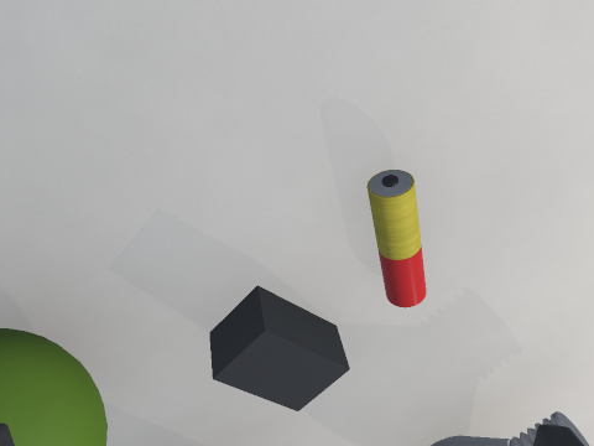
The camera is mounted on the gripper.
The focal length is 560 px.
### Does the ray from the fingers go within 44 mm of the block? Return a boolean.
True

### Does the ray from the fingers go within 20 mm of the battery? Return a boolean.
False

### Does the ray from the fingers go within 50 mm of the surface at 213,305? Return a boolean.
True

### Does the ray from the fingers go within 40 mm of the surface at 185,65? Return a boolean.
False

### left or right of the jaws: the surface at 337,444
Right

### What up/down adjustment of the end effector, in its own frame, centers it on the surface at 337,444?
Down by 127 mm

